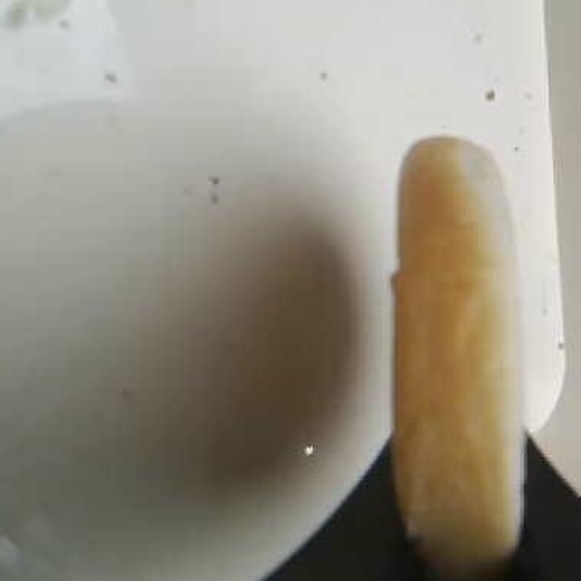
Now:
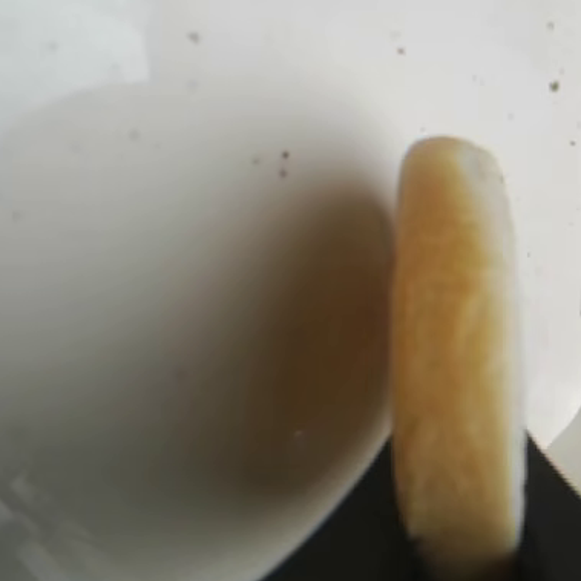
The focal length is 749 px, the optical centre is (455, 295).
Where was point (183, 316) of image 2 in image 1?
[127, 340]
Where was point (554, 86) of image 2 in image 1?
[490, 95]
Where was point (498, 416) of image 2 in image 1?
moved
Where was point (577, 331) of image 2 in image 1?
[543, 330]
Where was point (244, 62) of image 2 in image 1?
[165, 97]
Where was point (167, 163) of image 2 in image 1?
[97, 197]
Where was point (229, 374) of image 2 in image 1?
[180, 393]
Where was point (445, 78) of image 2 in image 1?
[374, 97]
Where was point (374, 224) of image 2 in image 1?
[316, 240]
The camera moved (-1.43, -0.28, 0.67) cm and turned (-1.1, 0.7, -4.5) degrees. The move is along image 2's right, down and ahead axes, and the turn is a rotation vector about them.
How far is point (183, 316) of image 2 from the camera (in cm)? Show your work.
In image 1: (127, 340)
Lens distortion: small
Without the rotation = (127, 340) rotated by (1.1, -0.7, 4.5) degrees = (114, 299)
Parallax in x = 114 - 183 = -69 px
Pixels from centre = 114 - 455 = -341 px
Depth = (focal length * move right - pixels from centre * move ahead) / parallax = (749 * (-1.43) - (-341) * 0.67) / (-69) = (-1071.07 - (-228.47)) / (-69) = -842.6 / (-69) = 12.2 cm
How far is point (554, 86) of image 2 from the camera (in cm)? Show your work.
In image 1: (490, 95)
Lens distortion: small
Without the rotation = (490, 95) rotated by (1.1, -0.7, 4.5) degrees = (497, 83)
Parallax in x = 497 - 554 = -57 px
Pixels from centre = 497 - 455 = 42 px
Depth = (focal length * move right - pixels from centre * move ahead) / parallax = (749 * (-1.43) - 42 * 0.67) / (-57) = (-1071.07 - 28.14) / (-57) = -1099.21 / (-57) = 19.3 cm
